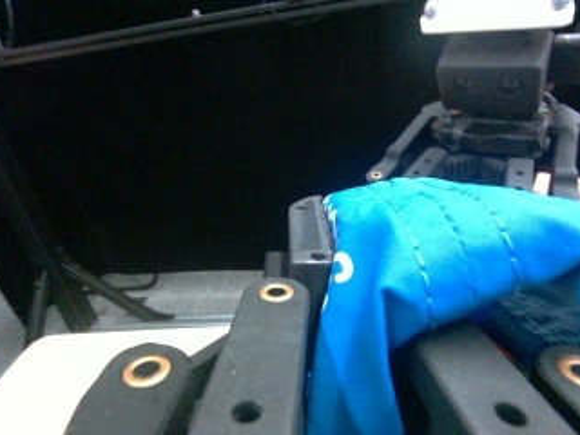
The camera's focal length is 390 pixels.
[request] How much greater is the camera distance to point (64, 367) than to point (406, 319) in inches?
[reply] 17.5 inches
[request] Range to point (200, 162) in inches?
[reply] 54.3 inches
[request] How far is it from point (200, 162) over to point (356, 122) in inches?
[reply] 21.7 inches
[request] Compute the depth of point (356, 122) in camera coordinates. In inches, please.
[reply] 49.2 inches
